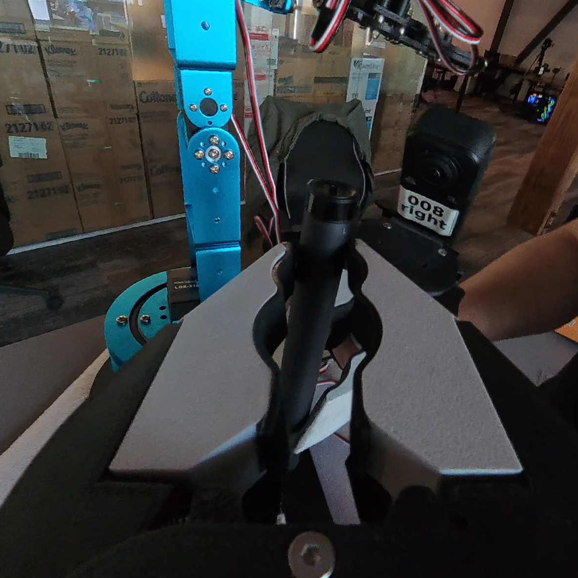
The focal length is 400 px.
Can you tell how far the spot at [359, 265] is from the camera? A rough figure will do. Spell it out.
Twelve centimetres
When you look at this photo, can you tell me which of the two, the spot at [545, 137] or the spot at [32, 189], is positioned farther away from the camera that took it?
The spot at [545, 137]
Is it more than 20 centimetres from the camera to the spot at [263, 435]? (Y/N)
N
